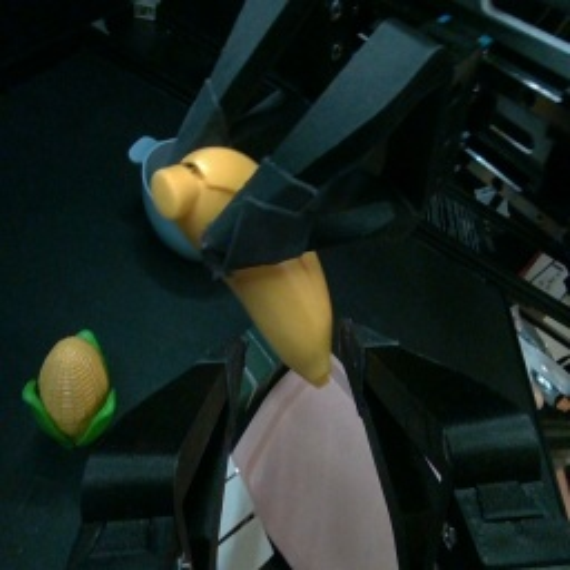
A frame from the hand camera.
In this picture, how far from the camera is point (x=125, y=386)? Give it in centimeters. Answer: The depth is 28.8 centimeters.
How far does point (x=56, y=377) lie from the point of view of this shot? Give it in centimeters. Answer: 20.6 centimeters or so.
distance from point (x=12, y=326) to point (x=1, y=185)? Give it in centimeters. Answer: About 14.0 centimeters, straight-line.
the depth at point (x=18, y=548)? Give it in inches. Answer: It's 8.5 inches away.
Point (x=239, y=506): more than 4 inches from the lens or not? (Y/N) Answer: Y
